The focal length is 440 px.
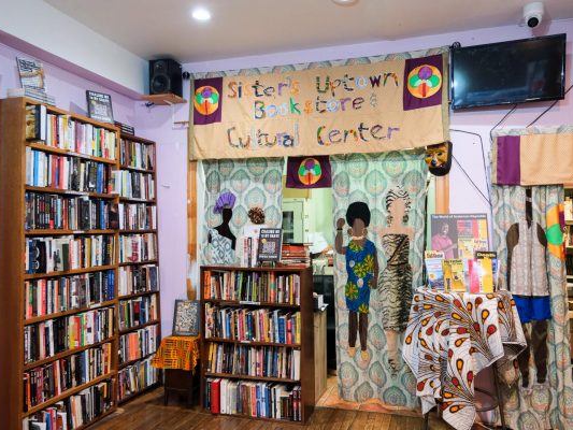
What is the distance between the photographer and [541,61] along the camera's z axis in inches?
122

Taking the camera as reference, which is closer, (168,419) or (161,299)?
(168,419)

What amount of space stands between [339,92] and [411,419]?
102 inches

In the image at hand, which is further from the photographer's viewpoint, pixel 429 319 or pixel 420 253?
pixel 420 253

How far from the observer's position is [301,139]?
3.63 metres

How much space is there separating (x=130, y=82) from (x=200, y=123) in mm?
678

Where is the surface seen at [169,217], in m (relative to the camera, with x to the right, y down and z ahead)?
(-1.08, 0.02, 4.08)

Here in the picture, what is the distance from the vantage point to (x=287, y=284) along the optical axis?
3.37m

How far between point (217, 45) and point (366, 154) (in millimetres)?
1535

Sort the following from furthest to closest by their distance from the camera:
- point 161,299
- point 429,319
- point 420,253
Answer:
point 161,299
point 420,253
point 429,319

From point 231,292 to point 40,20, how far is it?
233 cm

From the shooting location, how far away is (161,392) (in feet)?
12.7

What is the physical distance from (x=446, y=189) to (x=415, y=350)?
1247mm

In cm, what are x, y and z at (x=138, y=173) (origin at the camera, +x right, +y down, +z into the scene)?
(-130, -36, 390)

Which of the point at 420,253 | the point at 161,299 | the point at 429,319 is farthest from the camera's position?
the point at 161,299

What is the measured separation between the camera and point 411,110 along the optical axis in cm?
341

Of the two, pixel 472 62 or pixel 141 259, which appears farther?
pixel 141 259

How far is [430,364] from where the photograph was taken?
9.43 feet

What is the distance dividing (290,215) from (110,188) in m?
2.62

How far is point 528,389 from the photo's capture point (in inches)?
122

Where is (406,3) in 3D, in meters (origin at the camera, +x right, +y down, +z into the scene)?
(0.81, -1.43, 2.95)

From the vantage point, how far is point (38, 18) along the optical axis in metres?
2.97

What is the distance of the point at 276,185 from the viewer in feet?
12.5
